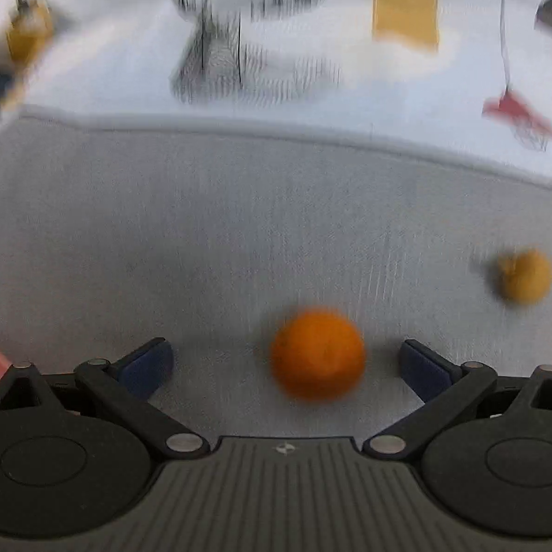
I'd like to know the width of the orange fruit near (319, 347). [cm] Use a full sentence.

The orange fruit near (319, 347) is approximately 3.7 centimetres in width.

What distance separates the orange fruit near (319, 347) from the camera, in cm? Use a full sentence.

In camera coordinates, the orange fruit near (319, 347) has a depth of 12.4 centimetres.

